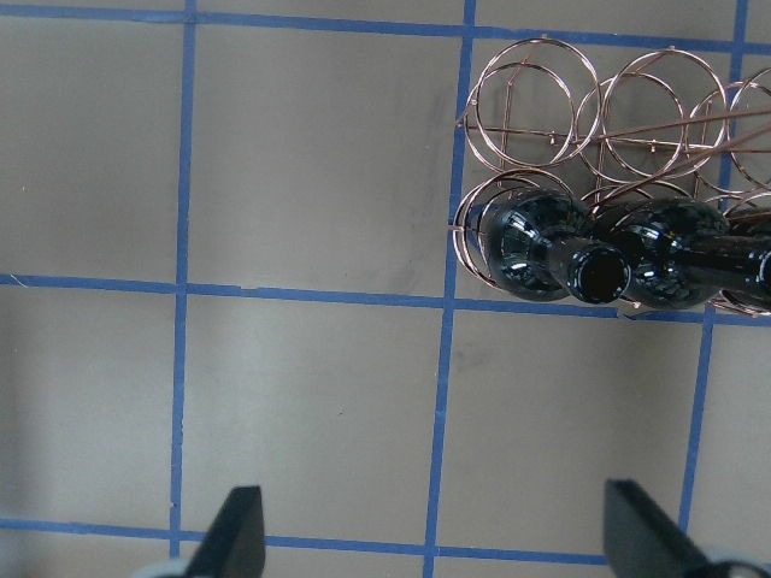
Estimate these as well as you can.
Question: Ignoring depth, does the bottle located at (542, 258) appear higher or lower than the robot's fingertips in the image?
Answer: Higher.

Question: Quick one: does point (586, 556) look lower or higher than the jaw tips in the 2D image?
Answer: Lower.

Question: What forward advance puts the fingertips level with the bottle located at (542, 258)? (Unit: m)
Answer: 0.153 m.

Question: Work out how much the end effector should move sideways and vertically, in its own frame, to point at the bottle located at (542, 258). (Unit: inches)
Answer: Right 2.9 in, up 2.4 in.

